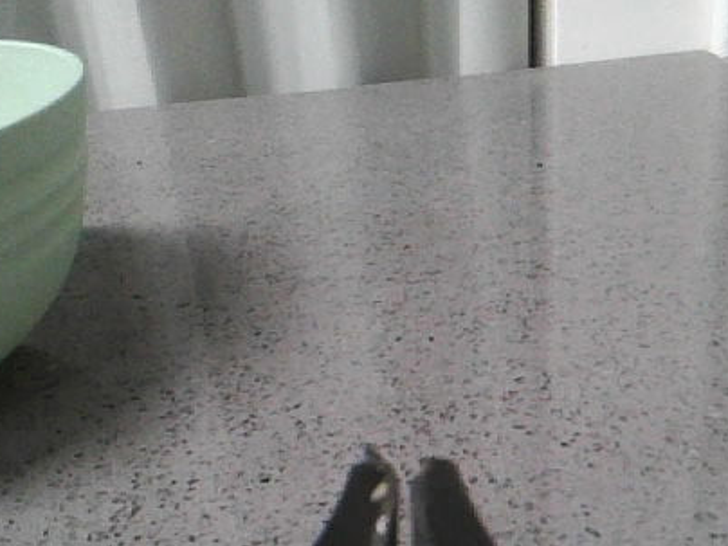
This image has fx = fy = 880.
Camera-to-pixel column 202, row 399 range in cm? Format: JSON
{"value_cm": 28.4}
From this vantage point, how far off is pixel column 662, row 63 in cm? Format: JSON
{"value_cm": 60.4}
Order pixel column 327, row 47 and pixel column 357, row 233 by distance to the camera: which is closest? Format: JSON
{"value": "pixel column 357, row 233"}
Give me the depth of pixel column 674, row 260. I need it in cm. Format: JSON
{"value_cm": 34.0}
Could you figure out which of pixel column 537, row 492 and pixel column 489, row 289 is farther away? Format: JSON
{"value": "pixel column 489, row 289"}
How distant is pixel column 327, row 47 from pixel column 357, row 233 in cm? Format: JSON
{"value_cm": 27.5}
